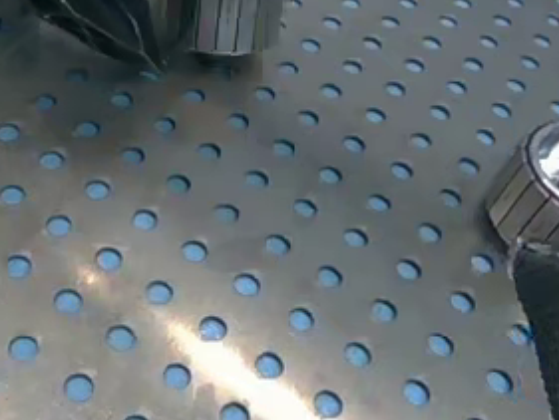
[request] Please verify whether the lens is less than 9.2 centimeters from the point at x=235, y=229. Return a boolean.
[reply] False
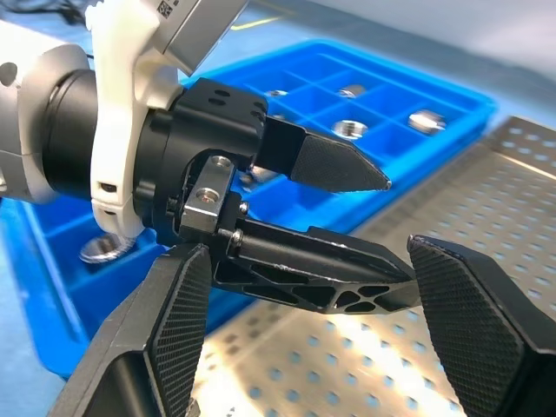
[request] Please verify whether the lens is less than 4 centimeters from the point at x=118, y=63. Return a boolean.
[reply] False
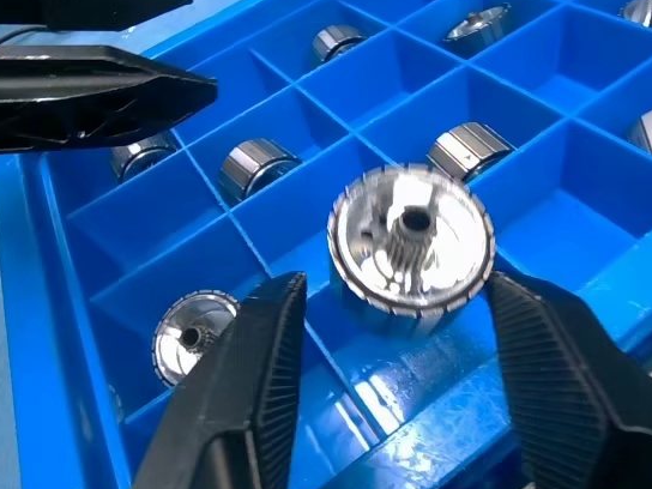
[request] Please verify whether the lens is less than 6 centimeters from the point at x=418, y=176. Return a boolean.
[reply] False
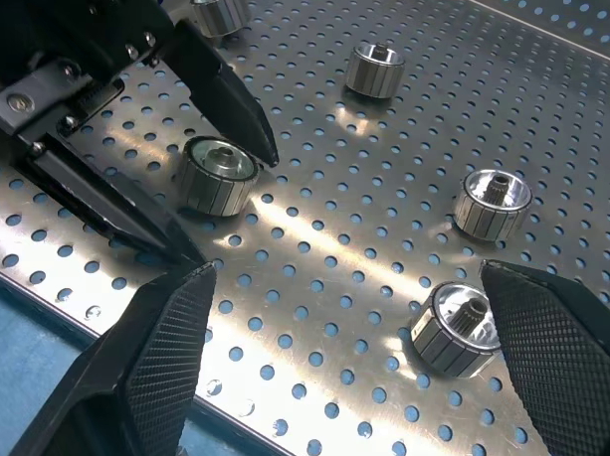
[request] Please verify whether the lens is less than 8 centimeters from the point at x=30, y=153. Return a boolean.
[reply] False
